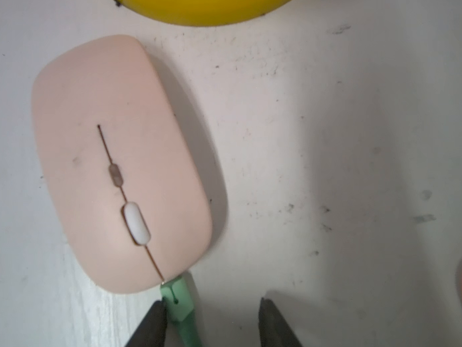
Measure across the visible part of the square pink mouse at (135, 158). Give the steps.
Physical size ≈ 5.4 cm
Endpoints: (49, 193), (184, 139)
Apparent size = √((184 - 49)² + (193 - 139)²) = 145 px
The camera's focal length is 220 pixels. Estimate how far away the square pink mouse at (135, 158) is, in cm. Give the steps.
Depth = focal length × physical size / apparent size = 220 × 5.4 / 145 = 8.2 cm
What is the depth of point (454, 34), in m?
0.11
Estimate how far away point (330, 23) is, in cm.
11.2
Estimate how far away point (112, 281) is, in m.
0.08
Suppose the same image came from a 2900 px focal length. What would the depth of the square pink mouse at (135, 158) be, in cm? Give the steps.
Depth = focal length × physical size / apparent size = 2900 × 5.4 / 145 = 108.0 cm
